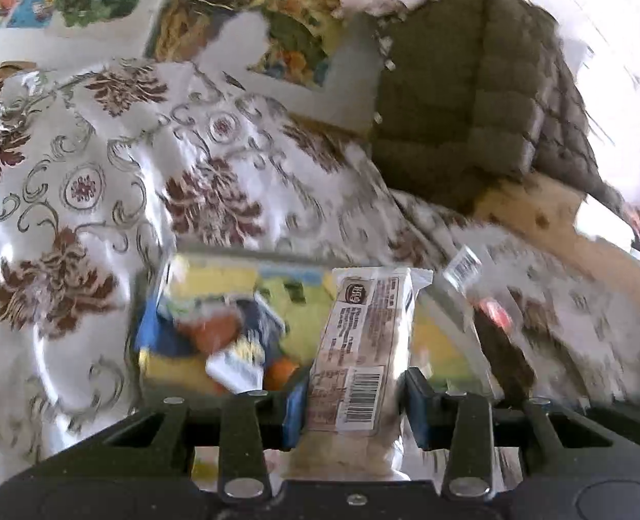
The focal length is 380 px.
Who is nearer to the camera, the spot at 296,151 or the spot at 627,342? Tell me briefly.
The spot at 627,342.
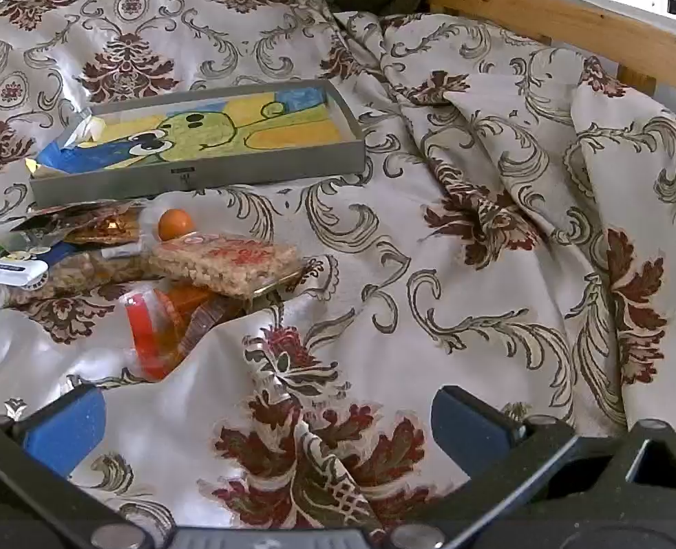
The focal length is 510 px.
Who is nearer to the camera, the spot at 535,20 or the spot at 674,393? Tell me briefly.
The spot at 674,393.
